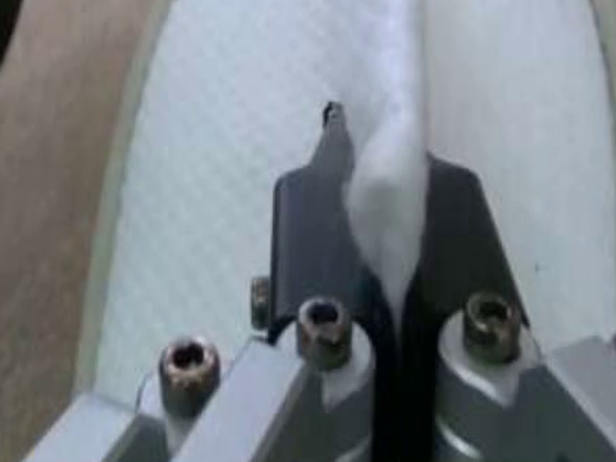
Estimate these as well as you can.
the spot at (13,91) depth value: 47 cm.
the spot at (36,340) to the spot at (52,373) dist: 2 cm.
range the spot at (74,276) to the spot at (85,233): 2 cm.
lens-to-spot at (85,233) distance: 36 cm.
